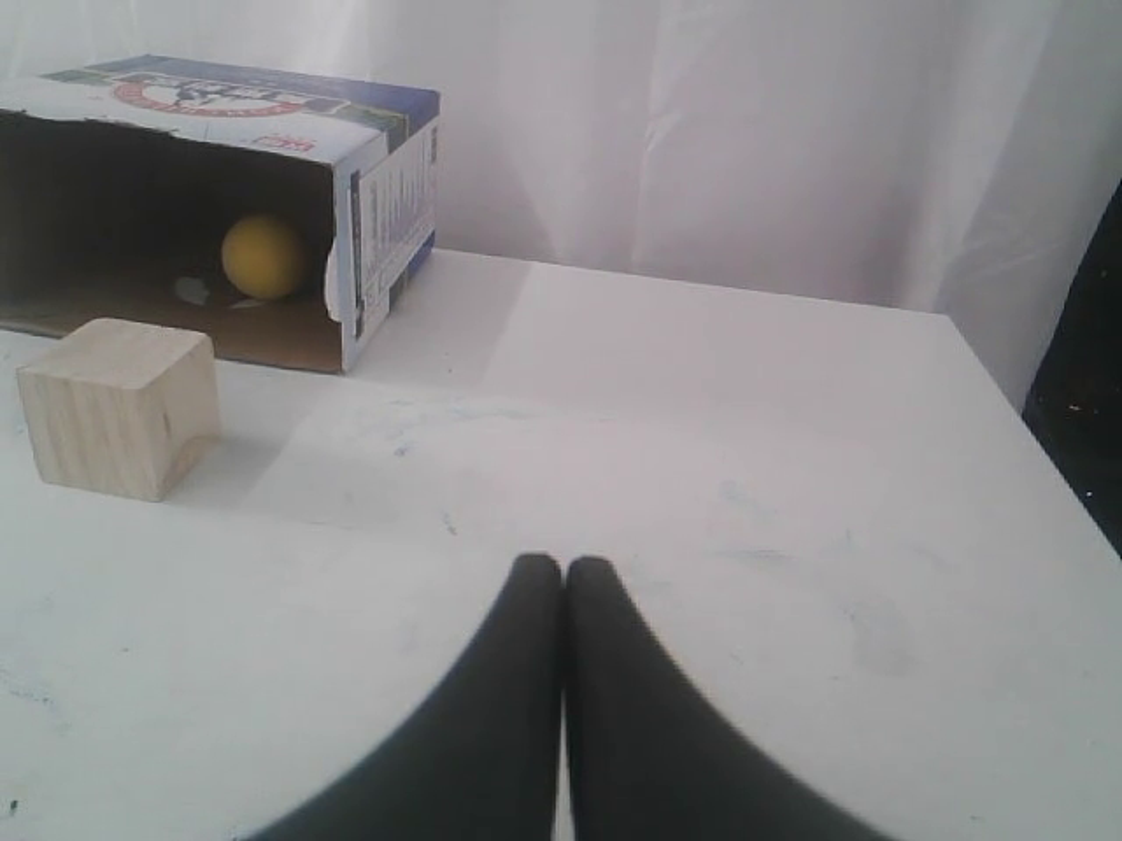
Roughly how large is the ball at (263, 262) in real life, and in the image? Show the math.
Real size ≈ 5.7 cm
Endpoints: (263, 216), (263, 298)
Size in pixels = 298 - 216 = 82 px
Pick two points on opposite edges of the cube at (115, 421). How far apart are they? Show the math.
Real size ≈ 8.2 cm
Endpoints: (105, 492), (131, 322)
Size in pixels = sqrt((131 - 105)^2 + (492 - 322)^2) = 172 px
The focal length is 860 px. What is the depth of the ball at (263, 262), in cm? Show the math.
Distance = focal length * real size / size in pixels = 860 * 5.7 / 82 = 59.8 cm
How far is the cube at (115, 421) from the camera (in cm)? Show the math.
Distance = focal length * real size / size in pixels = 860 * 8.2 / 172 = 41.0 cm
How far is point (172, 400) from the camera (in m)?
0.410
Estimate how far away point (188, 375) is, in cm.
41.5
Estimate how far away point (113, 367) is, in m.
0.394
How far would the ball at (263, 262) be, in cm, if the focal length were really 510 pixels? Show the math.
Distance = focal length * real size / size in pixels = 510 * 5.7 / 82 = 35.5 cm
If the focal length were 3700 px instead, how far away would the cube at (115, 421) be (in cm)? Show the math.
Distance = focal length * real size / size in pixels = 3700 * 8.2 / 172 = 176.4 cm
